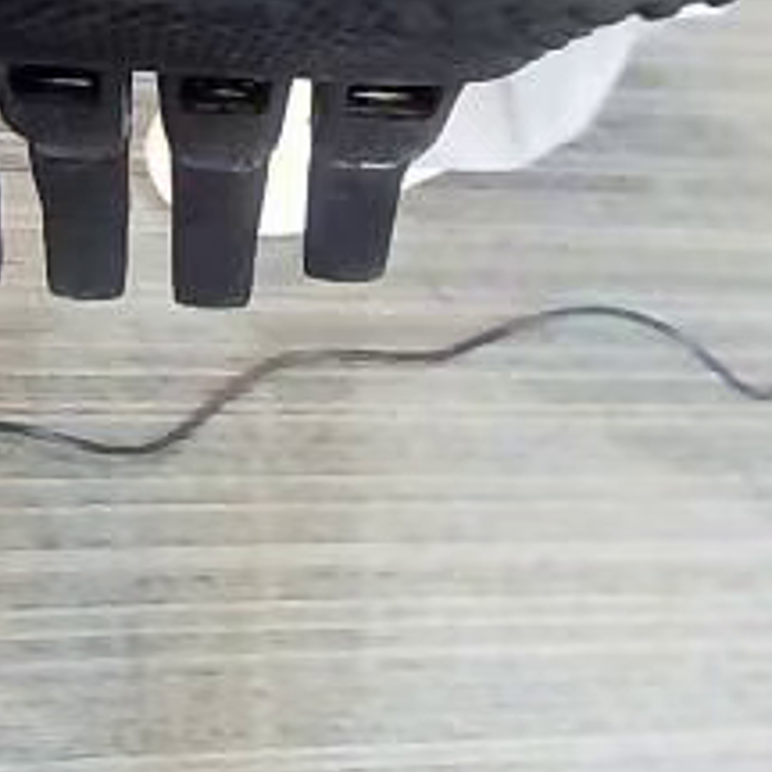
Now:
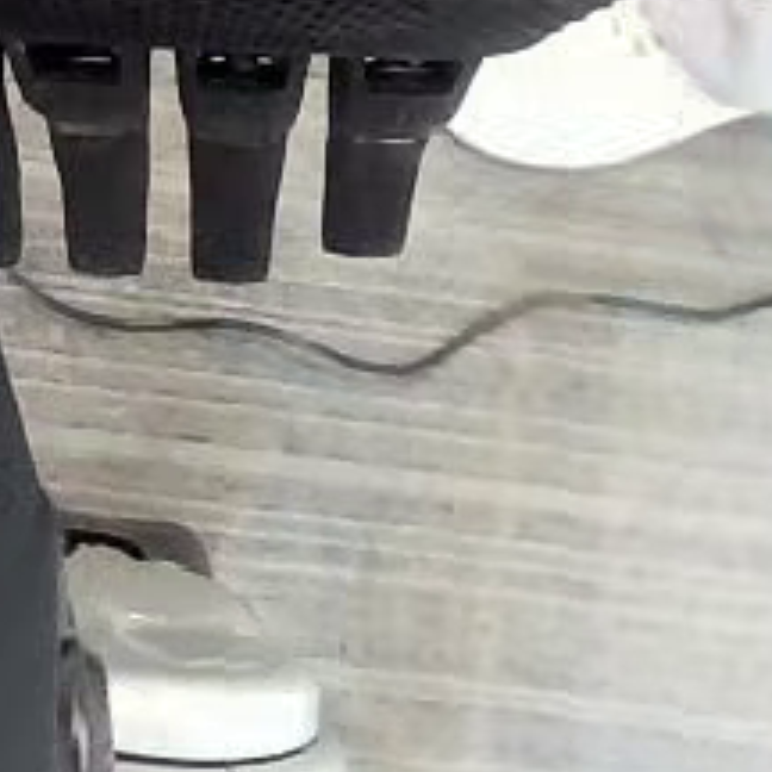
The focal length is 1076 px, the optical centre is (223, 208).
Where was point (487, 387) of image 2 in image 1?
[236, 454]
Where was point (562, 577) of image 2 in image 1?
[329, 630]
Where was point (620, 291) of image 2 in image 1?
[352, 344]
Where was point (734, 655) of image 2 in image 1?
[498, 680]
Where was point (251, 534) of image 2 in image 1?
[13, 637]
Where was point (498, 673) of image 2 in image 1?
[276, 737]
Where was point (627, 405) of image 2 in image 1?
[371, 453]
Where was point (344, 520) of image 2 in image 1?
[111, 606]
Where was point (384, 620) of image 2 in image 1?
[160, 702]
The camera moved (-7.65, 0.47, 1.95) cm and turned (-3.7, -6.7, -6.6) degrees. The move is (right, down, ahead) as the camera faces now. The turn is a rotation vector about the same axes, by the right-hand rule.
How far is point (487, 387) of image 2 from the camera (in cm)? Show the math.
Match in image 1: (236, 454)
Lens distortion: small
With the camera's turn undone = (236, 454) rotated by (3.7, 6.7, 6.6) degrees = (337, 390)
Disparity in x = 337 - 487 = -150 px
Pixels from centre = 337 - 223 = 114 px
Depth = (focal length · move right - pixels from centre · move ahead) / disparity = (1076 · (-7.65) - 114 · 1.95) / (-150) = (-8231.4 - 222.3) / (-150) = -8453.7 / (-150) = 56.4 cm
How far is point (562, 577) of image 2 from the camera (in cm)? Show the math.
Match in image 1: (329, 630)
Lens distortion: small
With the camera's turn undone = (329, 630) rotated by (3.7, 6.7, 6.6) degrees = (409, 574)
Disparity in x = 409 - 562 = -153 px
Pixels from centre = 409 - 223 = 186 px
Depth = (focal length · move right - pixels from centre · move ahead) / disparity = (1076 · (-7.65) - 186 · 1.95) / (-153) = (-8231.4 - 362.7) / (-153) = -8594.1 / (-153) = 56.2 cm
